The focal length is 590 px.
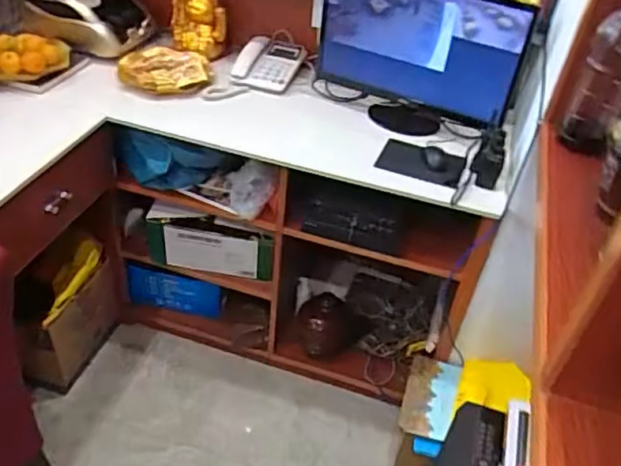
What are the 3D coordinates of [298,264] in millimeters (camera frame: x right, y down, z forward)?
(-37, 96, 1783)

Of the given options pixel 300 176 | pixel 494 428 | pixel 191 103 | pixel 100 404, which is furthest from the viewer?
pixel 100 404

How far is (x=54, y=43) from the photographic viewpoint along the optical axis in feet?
5.222

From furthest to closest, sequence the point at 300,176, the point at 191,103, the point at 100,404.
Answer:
1. the point at 100,404
2. the point at 191,103
3. the point at 300,176

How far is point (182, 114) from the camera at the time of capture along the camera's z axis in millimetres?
1517

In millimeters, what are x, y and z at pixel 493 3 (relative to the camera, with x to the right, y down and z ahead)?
(396, -497, 1287)

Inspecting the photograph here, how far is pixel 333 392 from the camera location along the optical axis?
5.841ft

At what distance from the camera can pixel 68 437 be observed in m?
1.644

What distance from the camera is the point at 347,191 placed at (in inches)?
54.51

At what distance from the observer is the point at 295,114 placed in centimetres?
154.8

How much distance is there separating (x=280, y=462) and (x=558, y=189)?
41.90 inches

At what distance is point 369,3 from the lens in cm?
140.7

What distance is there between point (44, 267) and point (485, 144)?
129.6 centimetres

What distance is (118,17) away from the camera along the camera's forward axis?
1669mm

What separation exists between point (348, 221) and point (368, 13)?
1.647 feet

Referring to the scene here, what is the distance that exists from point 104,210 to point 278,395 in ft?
2.430

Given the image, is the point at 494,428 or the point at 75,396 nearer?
the point at 494,428

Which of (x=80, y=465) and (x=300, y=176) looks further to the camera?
(x=80, y=465)

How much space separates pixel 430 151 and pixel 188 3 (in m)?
0.782

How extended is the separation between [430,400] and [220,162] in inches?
31.75

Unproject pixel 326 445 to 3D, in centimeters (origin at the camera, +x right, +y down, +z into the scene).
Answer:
(4.6, 60.1, 167.7)

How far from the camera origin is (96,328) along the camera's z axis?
6.020ft

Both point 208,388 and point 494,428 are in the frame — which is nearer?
point 494,428
